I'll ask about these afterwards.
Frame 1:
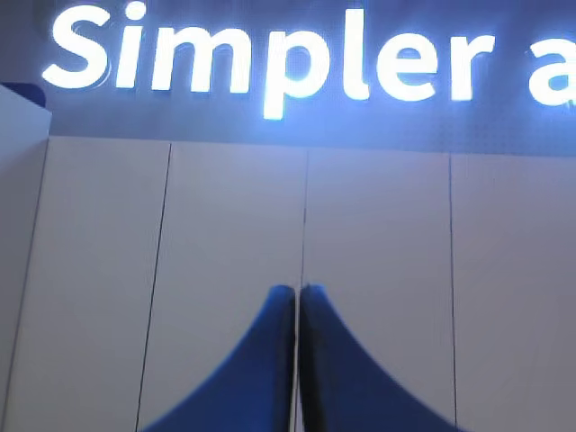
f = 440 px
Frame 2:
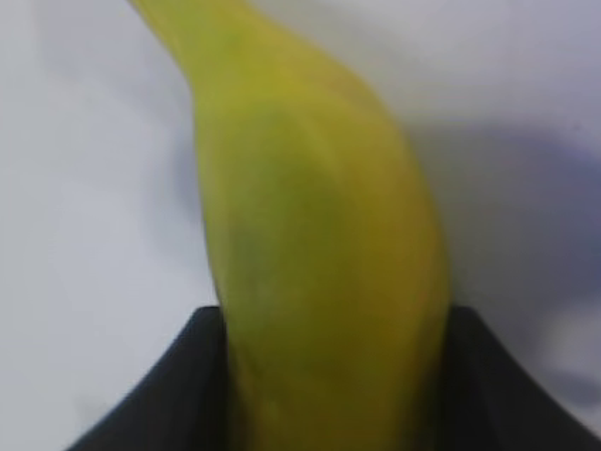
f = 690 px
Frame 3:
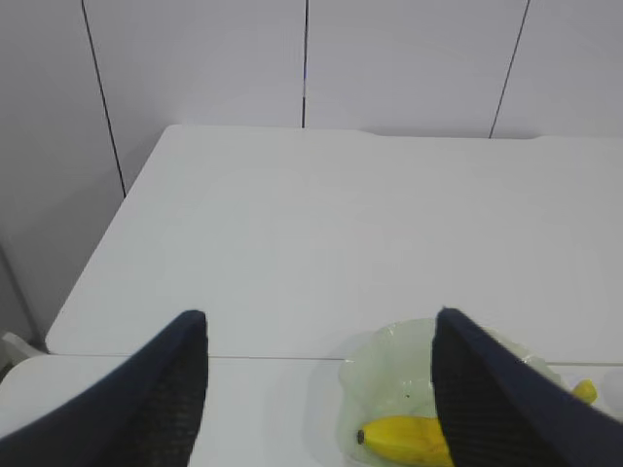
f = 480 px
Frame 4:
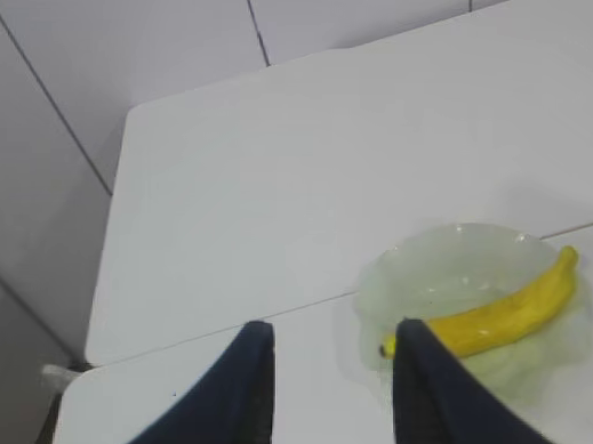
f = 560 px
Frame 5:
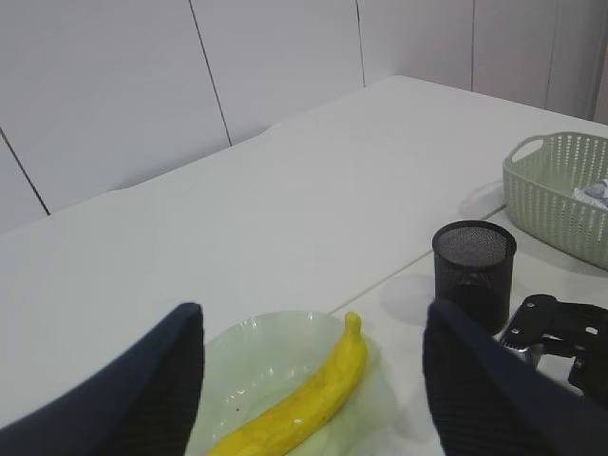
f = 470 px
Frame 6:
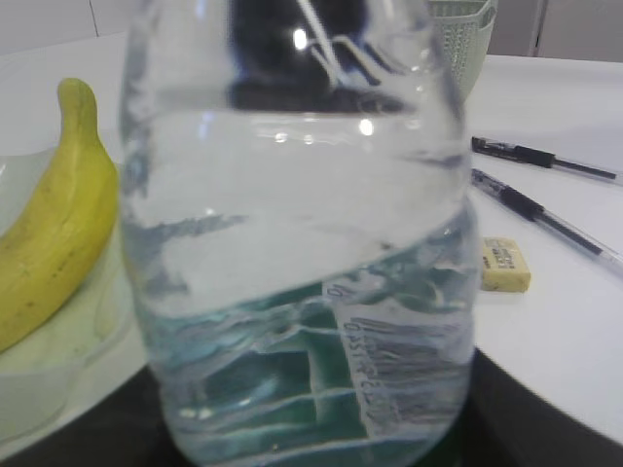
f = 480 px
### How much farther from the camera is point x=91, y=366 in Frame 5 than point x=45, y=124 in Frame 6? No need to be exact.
0.12 meters

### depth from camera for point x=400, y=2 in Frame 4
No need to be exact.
1.02 meters

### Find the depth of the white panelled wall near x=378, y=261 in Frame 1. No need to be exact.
1.16 meters

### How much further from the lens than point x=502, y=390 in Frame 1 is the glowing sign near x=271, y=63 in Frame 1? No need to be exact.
0.88 meters

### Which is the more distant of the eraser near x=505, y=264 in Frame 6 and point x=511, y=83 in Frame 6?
point x=511, y=83 in Frame 6

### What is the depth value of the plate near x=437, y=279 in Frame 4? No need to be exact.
0.60 meters

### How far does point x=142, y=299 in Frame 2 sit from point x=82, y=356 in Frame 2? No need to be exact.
0.03 meters

